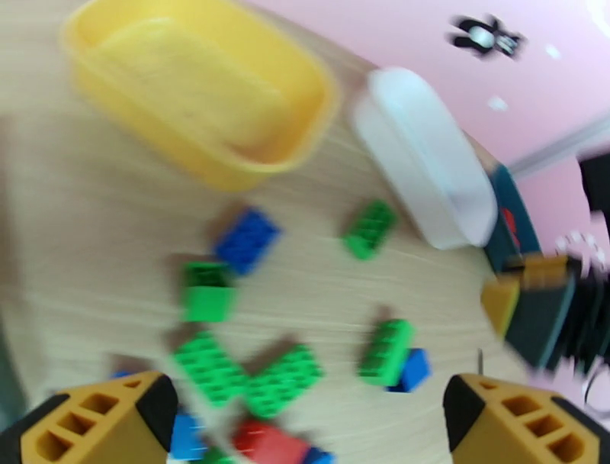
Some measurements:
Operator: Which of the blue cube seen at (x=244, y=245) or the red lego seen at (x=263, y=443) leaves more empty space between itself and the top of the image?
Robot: the red lego
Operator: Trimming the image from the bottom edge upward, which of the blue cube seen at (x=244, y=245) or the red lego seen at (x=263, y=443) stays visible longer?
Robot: the blue cube
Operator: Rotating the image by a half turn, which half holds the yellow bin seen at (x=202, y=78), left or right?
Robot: right
